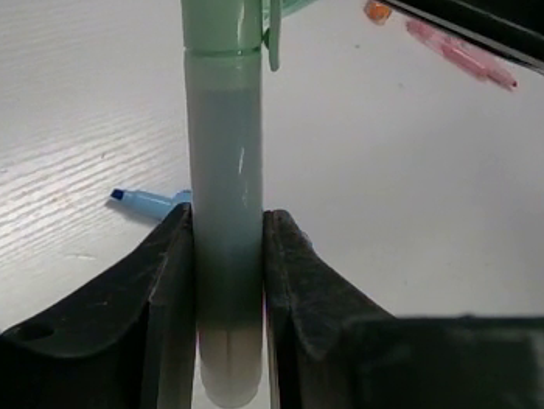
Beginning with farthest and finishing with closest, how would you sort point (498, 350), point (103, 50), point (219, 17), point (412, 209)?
point (412, 209) → point (103, 50) → point (219, 17) → point (498, 350)

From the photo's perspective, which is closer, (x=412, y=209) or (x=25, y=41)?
(x=25, y=41)

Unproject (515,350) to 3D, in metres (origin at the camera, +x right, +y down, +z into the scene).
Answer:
(0.013, 0.008, 0.034)

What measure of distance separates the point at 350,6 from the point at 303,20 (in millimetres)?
55

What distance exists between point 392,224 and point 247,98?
30.7 cm

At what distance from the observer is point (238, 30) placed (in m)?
0.103

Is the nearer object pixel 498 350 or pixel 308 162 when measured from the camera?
pixel 498 350

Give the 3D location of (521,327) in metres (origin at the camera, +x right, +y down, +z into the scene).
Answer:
(0.014, 0.007, 0.035)

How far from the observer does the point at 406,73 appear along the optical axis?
47.5 cm

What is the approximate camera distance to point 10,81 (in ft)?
1.015

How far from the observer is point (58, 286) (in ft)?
0.930

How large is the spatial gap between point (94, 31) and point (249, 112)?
271 millimetres

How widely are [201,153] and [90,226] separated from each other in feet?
0.675

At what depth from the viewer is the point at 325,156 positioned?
39.8 centimetres

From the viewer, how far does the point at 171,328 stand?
0.077 meters

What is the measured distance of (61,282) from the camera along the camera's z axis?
285mm

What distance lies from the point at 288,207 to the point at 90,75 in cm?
13.7

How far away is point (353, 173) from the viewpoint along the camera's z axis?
40.4cm

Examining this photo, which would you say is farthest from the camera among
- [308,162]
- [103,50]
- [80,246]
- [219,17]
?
[308,162]

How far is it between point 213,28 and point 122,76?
258 mm

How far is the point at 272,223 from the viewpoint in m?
0.127

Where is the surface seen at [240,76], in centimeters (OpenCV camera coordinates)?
(-0.6, -2.3, 10.6)

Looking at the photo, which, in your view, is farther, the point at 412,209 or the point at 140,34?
the point at 412,209
